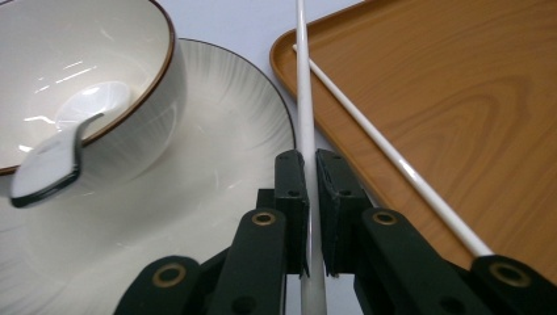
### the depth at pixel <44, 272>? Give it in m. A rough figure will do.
Maybe 0.14 m.

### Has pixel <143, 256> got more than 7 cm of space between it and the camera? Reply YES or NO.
YES

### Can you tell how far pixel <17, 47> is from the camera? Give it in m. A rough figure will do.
Estimated at 0.15 m.

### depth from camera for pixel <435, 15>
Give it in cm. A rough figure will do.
24 cm from the camera.

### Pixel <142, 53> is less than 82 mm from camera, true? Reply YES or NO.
NO

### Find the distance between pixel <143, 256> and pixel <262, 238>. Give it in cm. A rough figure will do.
They're about 11 cm apart.

